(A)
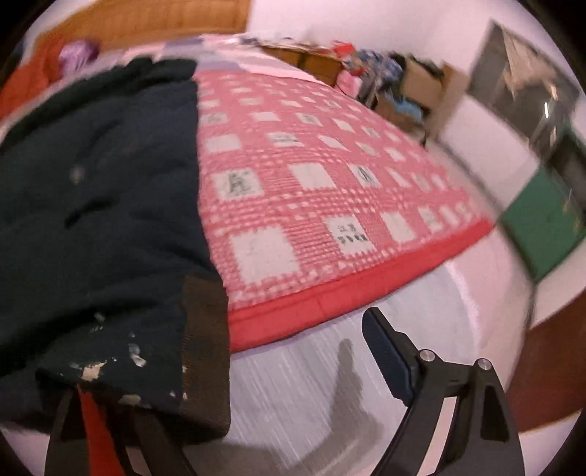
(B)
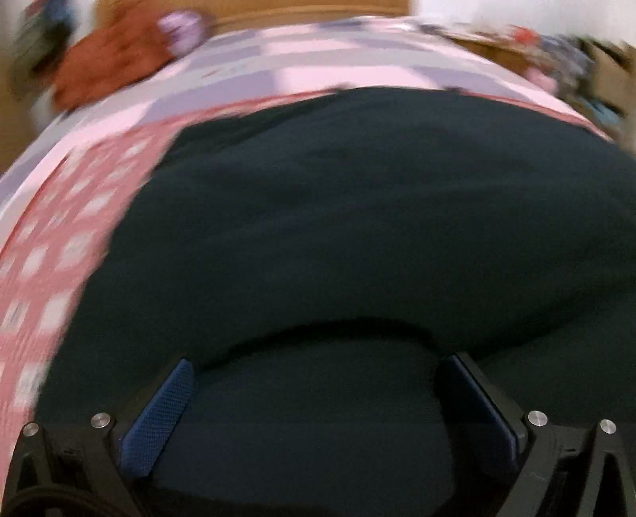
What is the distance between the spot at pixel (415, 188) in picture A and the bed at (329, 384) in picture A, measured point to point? 12.4 in
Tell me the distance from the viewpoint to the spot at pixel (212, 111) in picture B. 13.2 in
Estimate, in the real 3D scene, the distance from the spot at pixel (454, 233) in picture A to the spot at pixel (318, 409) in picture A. 12.1 in
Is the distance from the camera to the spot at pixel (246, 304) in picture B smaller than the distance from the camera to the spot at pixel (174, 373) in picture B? No
